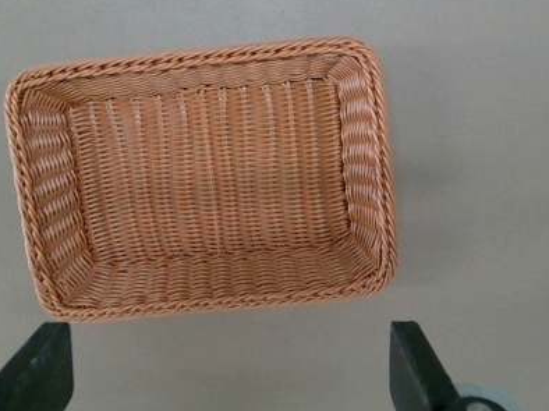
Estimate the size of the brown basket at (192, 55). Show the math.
True size ≈ 34.4 cm
Edge pixels: (18, 199), (391, 162)
Apparent size = √((391 - 18)² + (199 - 162)²) = 375 px
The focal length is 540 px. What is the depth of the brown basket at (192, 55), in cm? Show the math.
Depth = focal length · true size / apparent size = 540 · 34.4 / 375 = 49.5 cm
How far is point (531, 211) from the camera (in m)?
0.56
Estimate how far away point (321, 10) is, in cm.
53.9
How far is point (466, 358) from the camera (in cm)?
58.2
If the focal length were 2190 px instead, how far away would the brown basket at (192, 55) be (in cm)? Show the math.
Depth = focal length · true size / apparent size = 2190 · 34.4 / 375 = 200.9 cm
